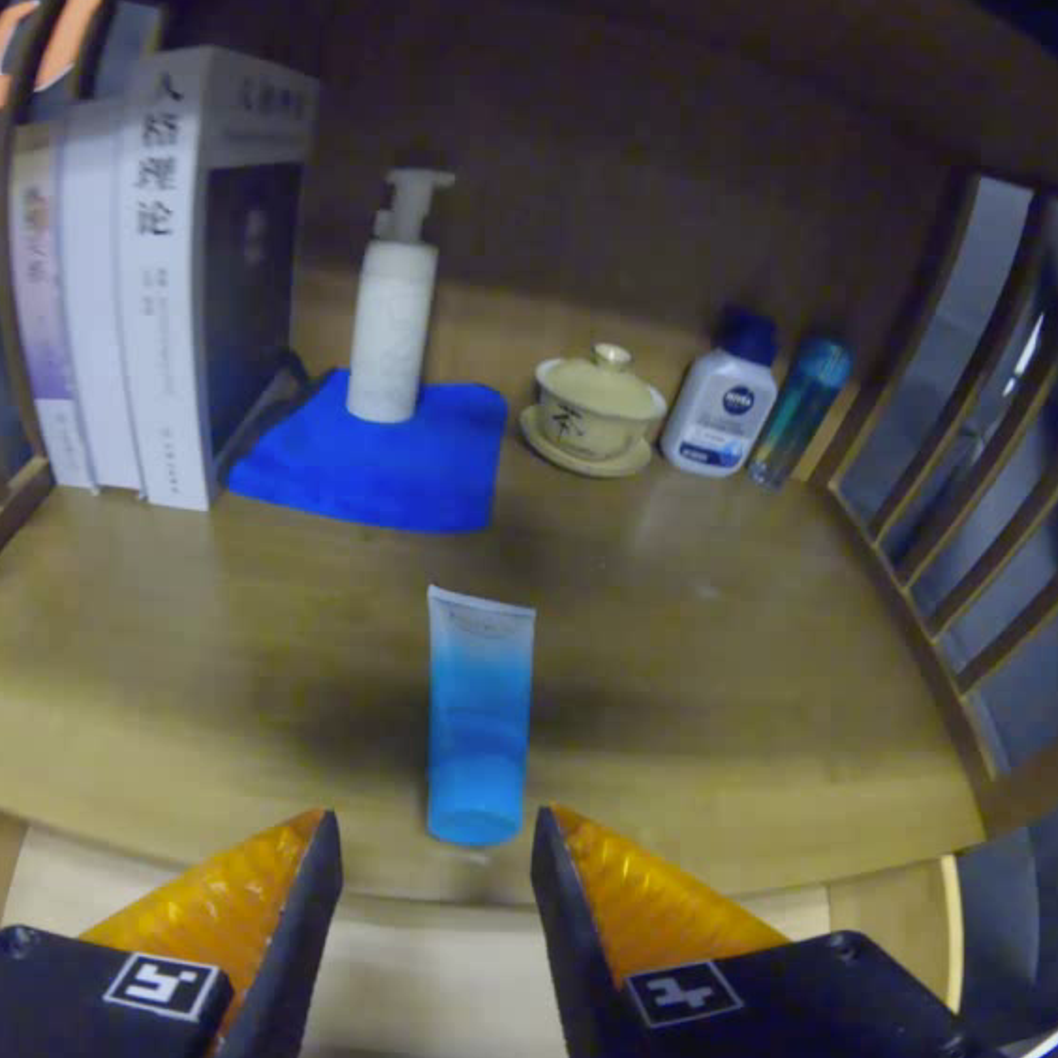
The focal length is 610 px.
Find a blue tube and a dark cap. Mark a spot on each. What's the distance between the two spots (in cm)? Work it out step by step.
Blue tube: pixel (478, 716), depth ≈ 20.4 cm
Dark cap: pixel (748, 337), depth ≈ 33.4 cm
Gap in the image plane ≈ 30.1 cm
Depth gap = 33.4 − 20.4 = 13.0 cm
Distance = √(gap in the image plane² + depth gap²) = √(30.1² + 13.0²) = 32.8 cm
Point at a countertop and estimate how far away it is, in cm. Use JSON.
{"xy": [138, 684], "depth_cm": 21.5}
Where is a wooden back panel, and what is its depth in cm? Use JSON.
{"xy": [628, 175], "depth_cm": 28.0}
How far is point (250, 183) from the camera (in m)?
0.217
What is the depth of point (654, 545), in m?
0.338
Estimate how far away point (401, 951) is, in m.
0.240
